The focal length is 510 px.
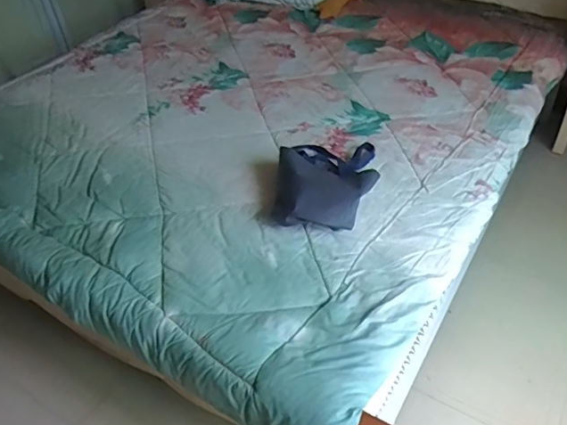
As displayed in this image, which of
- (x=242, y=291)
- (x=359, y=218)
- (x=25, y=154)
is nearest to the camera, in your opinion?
(x=242, y=291)

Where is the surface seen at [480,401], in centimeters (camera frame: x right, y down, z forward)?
(53.8, 51.7, 136.6)

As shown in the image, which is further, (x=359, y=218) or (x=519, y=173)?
(x=519, y=173)

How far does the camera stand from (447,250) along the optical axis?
48.00 inches

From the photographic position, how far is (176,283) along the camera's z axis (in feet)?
3.93

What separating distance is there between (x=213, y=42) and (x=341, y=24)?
0.55 m

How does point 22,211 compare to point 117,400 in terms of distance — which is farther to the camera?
point 117,400

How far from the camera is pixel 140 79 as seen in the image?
1992 mm

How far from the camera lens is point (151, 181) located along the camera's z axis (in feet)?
5.02

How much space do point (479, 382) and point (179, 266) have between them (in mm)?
901

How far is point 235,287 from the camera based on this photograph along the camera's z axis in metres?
1.18

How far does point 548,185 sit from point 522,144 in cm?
84.2

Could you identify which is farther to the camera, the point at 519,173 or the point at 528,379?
the point at 519,173

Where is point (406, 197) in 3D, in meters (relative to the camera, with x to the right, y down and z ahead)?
(0.335, -0.041, 1.363)

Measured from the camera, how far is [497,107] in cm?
162.8

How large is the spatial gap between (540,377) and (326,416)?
876mm

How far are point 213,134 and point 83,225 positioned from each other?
518 millimetres

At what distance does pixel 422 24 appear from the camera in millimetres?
2100

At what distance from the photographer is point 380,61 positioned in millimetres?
1951

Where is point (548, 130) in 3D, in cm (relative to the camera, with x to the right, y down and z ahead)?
(114.7, -35.5, 215.0)

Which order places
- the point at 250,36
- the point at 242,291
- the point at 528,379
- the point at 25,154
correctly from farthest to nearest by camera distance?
the point at 250,36
the point at 25,154
the point at 528,379
the point at 242,291

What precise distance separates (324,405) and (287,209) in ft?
1.63

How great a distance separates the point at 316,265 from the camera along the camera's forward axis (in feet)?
3.98
